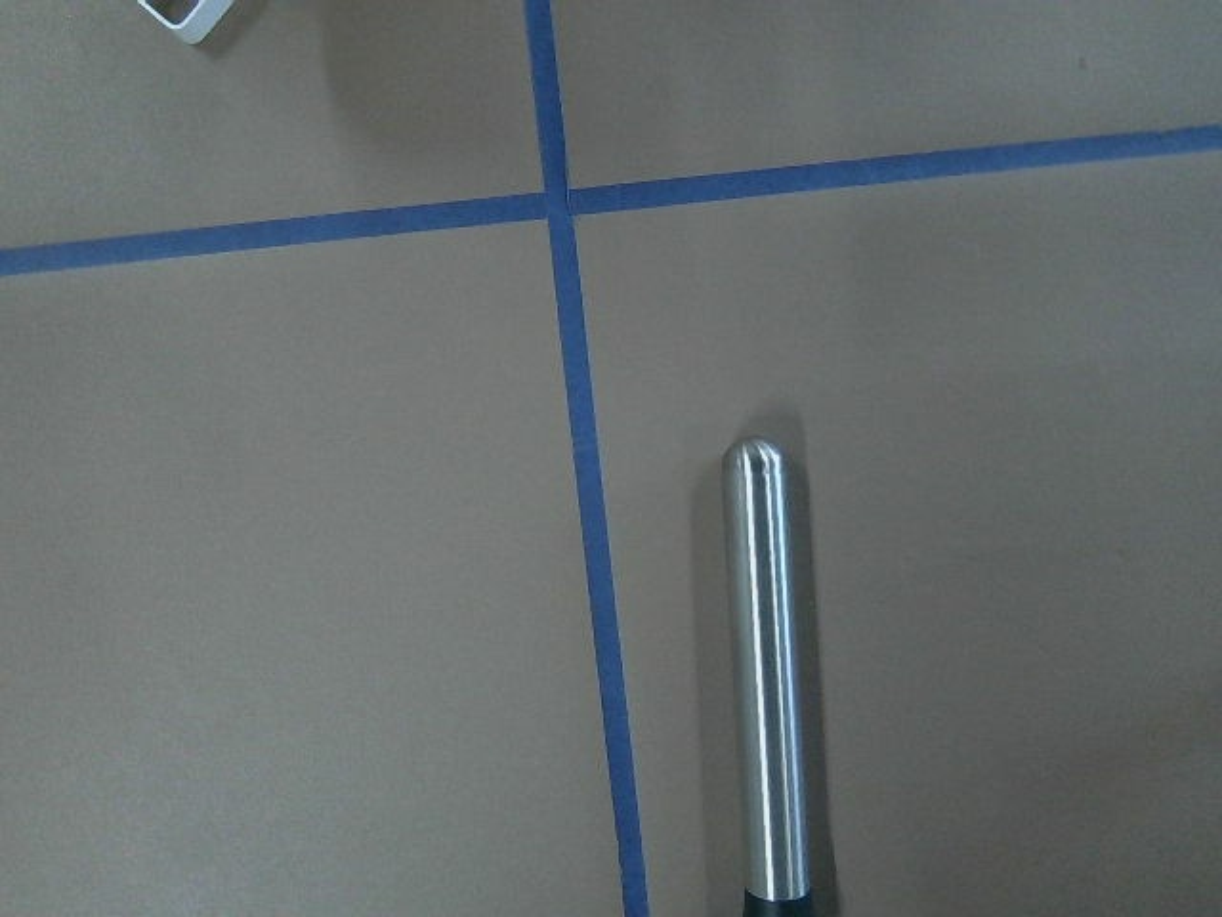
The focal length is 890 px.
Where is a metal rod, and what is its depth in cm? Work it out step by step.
Position in the image: (753, 469)
Edge pixels: (736, 674), (797, 670)
Size in the image = √((797 - 736)² + (674 - 670)²) = 61 px
Real size ≈ 2.3 cm
Distance = focal length × real size / size in the image = 890 × 2.3 / 61 = 33.6 cm
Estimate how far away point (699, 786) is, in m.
0.355
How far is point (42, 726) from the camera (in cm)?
34.7
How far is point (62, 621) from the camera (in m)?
0.344
